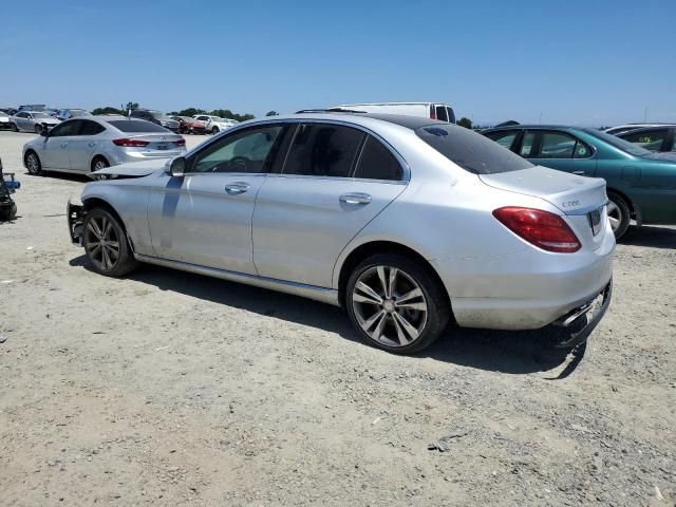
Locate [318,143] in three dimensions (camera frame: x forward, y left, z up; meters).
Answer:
(4.41, 0.15, 0.85)

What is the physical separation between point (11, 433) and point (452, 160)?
310cm

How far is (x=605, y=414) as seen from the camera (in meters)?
3.28

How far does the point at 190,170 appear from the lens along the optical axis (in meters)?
5.10

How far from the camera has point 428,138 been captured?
4074 mm

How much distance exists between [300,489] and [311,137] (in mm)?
2706

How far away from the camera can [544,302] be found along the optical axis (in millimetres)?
3496

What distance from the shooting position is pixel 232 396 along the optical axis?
11.4 ft

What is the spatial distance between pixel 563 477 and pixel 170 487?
6.04ft

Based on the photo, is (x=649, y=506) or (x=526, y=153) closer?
(x=649, y=506)

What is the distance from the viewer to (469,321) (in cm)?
374

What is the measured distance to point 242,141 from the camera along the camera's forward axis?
4859mm

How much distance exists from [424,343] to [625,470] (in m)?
1.44

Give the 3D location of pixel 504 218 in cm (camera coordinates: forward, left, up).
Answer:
(348, -101, 21)

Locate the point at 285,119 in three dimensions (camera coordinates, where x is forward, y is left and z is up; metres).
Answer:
(4.64, 0.42, 1.08)

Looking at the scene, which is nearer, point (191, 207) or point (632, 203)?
point (191, 207)

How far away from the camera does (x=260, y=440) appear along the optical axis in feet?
9.88

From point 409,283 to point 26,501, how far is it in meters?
2.46

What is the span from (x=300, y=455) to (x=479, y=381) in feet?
4.43

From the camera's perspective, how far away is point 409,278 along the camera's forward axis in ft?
12.5

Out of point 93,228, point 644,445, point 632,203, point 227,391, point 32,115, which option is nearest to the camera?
point 644,445

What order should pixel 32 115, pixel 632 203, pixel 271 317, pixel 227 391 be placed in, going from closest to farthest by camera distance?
pixel 227 391 → pixel 271 317 → pixel 632 203 → pixel 32 115
